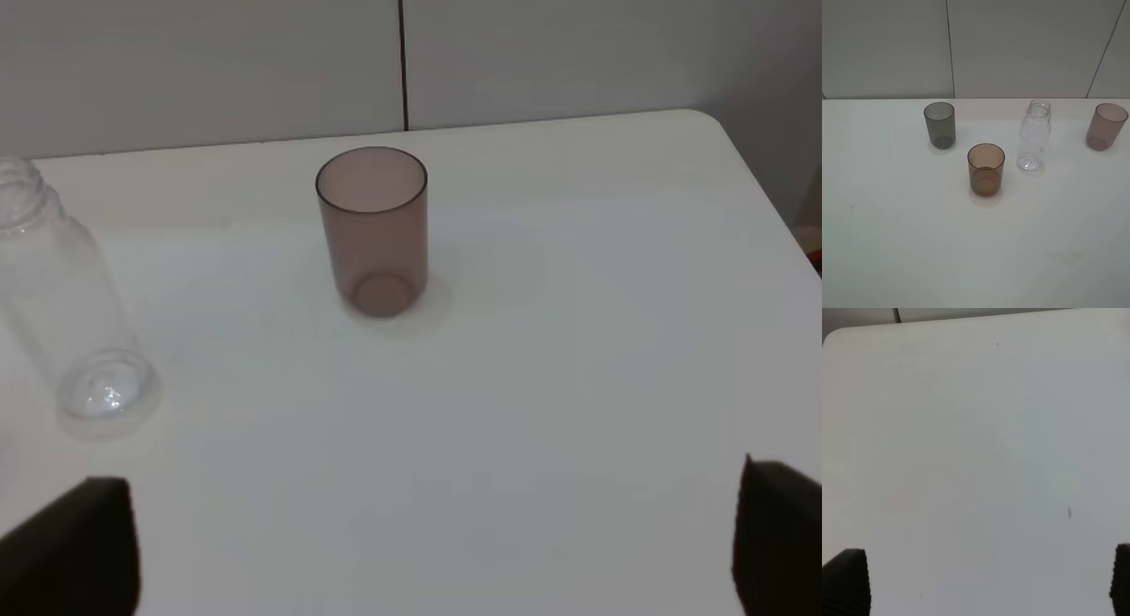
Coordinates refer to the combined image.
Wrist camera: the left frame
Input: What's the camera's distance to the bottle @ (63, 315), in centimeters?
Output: 40.9 cm
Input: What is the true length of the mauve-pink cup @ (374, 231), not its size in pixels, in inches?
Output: 4.4 in
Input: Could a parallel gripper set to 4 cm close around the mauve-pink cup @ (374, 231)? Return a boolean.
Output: false
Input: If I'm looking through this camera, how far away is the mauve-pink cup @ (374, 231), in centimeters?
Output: 45.8 cm
